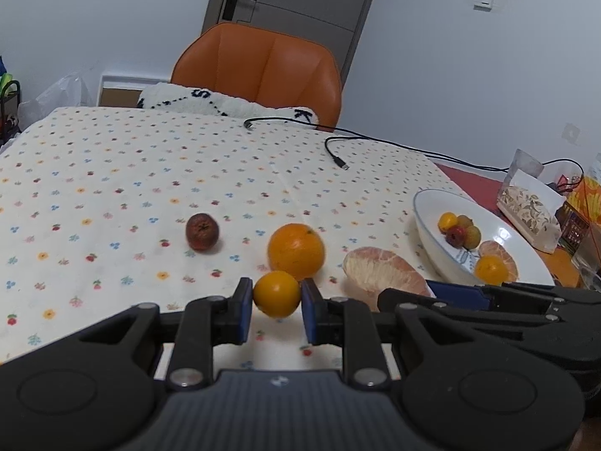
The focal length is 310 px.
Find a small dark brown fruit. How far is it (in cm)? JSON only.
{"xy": [201, 227], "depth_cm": 21.7}
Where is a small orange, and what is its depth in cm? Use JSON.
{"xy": [491, 271], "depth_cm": 24.5}
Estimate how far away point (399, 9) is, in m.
1.295
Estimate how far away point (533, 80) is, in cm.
70.9
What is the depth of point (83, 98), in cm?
122.6
